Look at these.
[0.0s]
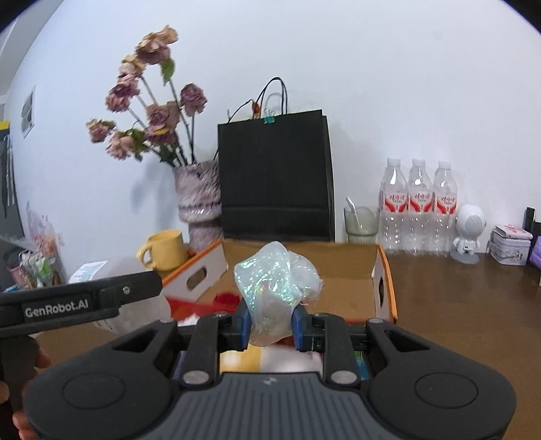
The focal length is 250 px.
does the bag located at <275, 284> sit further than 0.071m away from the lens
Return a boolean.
true
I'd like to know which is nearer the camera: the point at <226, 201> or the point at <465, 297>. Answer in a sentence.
The point at <465, 297> is closer.
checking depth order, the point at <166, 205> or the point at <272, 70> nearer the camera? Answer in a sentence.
The nearer one is the point at <272, 70>.
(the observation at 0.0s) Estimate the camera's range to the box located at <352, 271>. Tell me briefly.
0.464m from the camera.
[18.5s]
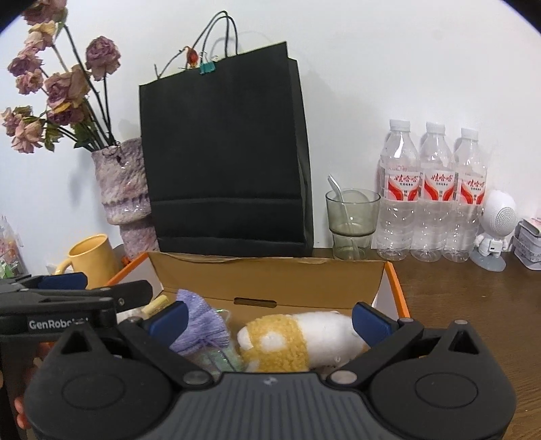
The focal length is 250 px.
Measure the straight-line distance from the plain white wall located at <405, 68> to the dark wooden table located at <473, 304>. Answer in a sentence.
They're about 0.371m apart.
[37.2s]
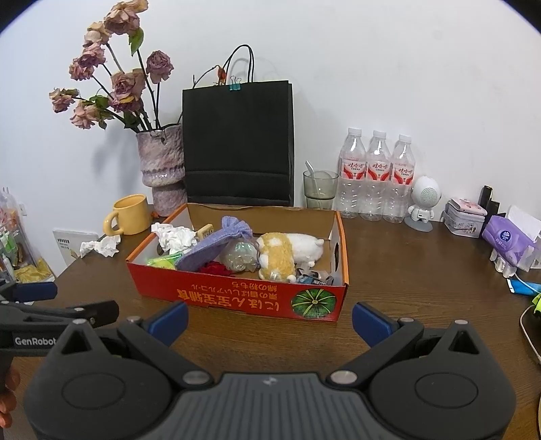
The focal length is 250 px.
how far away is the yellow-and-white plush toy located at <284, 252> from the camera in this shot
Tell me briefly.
Around 0.400m.
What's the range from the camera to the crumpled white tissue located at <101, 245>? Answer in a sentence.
It's roughly 0.502m from the lens.
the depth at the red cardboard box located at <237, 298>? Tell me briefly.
0.338m from the camera.
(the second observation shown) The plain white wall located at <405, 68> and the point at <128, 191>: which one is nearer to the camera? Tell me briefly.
Going with the plain white wall located at <405, 68>.
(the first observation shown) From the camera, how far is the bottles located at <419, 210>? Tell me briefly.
About 0.487m from the camera.
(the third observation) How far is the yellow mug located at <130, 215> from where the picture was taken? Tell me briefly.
Roughly 0.547m from the viewpoint.
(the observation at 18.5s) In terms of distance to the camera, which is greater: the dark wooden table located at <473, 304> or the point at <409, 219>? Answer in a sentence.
I'd go with the point at <409, 219>.
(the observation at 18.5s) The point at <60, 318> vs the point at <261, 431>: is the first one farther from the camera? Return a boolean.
true
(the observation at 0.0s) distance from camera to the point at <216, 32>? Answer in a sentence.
I'd estimate 0.528m.
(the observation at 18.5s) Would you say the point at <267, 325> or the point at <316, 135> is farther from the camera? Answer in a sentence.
The point at <316, 135> is farther.
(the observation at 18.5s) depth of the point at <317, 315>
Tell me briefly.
About 0.228m from the camera.
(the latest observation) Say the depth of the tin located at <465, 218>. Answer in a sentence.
The tin located at <465, 218> sits about 0.513m away.
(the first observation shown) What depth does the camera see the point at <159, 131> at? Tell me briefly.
Close to 0.466m.
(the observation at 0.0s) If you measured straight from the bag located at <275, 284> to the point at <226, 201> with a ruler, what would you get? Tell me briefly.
About 0.479m.
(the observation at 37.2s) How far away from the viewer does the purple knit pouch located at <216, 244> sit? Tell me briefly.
Roughly 0.355m.
